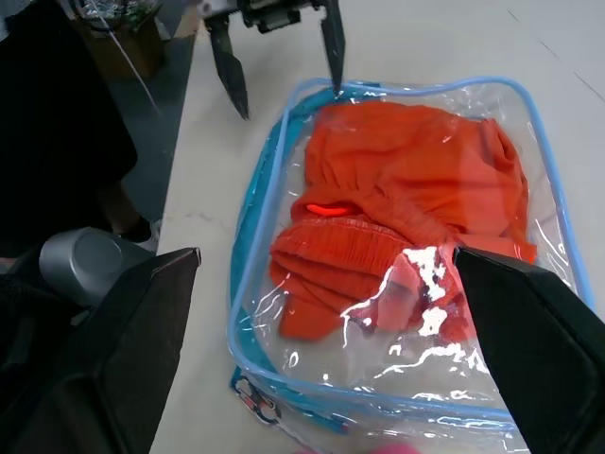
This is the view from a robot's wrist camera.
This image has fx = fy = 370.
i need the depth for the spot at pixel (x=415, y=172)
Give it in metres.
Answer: 0.25
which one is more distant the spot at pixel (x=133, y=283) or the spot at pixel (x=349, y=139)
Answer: spot at pixel (x=349, y=139)
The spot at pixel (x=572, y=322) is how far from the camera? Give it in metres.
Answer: 0.06
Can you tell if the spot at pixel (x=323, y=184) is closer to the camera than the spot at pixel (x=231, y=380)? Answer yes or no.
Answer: no
